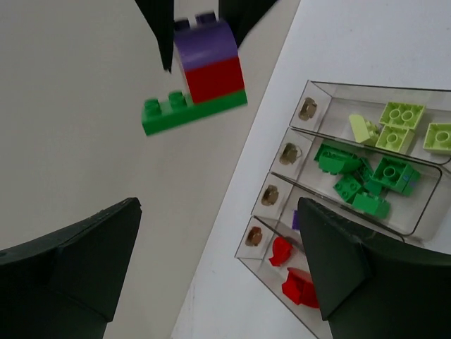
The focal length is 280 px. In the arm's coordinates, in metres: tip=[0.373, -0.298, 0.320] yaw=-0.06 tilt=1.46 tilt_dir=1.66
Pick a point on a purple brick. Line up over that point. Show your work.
Purple brick: pixel (204, 45)
Spot straight below the gripper: (429, 262)
Error right in the picture ≈ 0.033 m (as if seen from straight overhead; perspective puts the point's pixel left of the landing spot)
Error up in the picture ≈ 0.070 m
Picture right, in the arm's axes = (cos(yaw), sin(yaw)) = (cos(-0.06), sin(-0.06)) = (0.998, -0.060)
Picture up, in the arm's axes = (-sin(yaw), cos(yaw)) = (0.060, 0.998)
Move = error right × picture right + error up × picture up = 0.033 × (0.998, -0.060) + 0.070 × (0.060, 0.998) = (0.037, 0.068) m
Target = tip + move = (0.373, -0.298) + (0.037, 0.068) = (0.410, -0.230) m
Length of the move = √(0.037² + 0.068²) = 0.077 m
Lined up before the move (within 0.02 m)? 0.077 ≥ 0.02, so no
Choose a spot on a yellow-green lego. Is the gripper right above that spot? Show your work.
Yellow-green lego: pixel (365, 131)
Spot straight below the gripper: (429, 262)
Error right in the picture ≈ -0.009 m
Error up in the picture ≈ 0.171 m
Picture right, in the arm's axes = (cos(yaw), sin(yaw)) = (cos(-0.06), sin(-0.06)) = (0.998, -0.060)
Picture up, in the arm's axes = (-sin(yaw), cos(yaw)) = (0.060, 0.998)
Move = error right × picture right + error up × picture up = -0.009 × (0.998, -0.060) + 0.171 × (0.060, 0.998) = (0.001, 0.171) m
Target = tip + move = (0.373, -0.298) + (0.001, 0.171) = (0.374, -0.127) m
Length of the move = √(0.001² + 0.171²) = 0.171 m
Lined up (within 0.02 m)? 0.171 ≥ 0.02, so no
